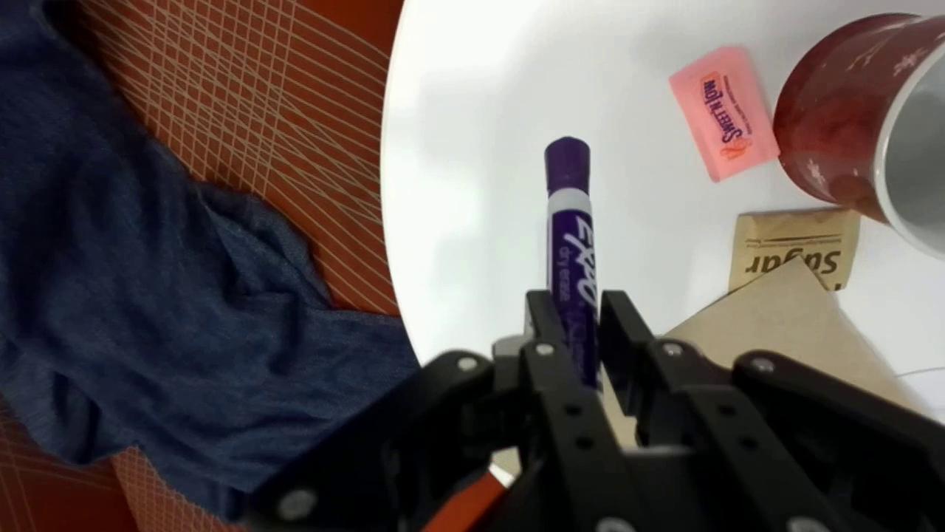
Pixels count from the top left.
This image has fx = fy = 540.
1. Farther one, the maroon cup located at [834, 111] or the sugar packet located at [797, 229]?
The sugar packet
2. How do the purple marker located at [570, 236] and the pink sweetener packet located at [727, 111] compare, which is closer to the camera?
The purple marker
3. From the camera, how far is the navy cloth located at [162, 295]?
Approximately 23.3 inches
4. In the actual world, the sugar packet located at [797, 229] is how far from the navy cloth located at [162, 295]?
Approximately 23.6 inches
